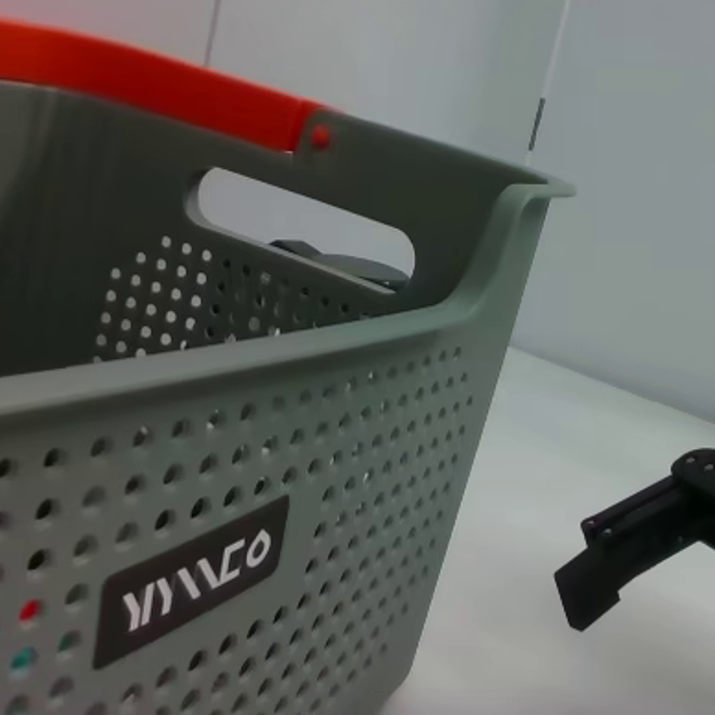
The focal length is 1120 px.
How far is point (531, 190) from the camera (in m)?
0.342
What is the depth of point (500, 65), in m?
0.864
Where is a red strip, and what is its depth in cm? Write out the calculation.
Position in the image: (135, 72)
Opposite edges: (126, 103), (139, 48)
Apparent size = sqrt((139 - 126)**2 + (103 - 48)**2) = 57 px
True size ~ 2.4 cm
Depth = focal length * true size / apparent size = 1120 * 2.4 / 57 = 47.2 cm
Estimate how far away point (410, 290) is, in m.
0.436
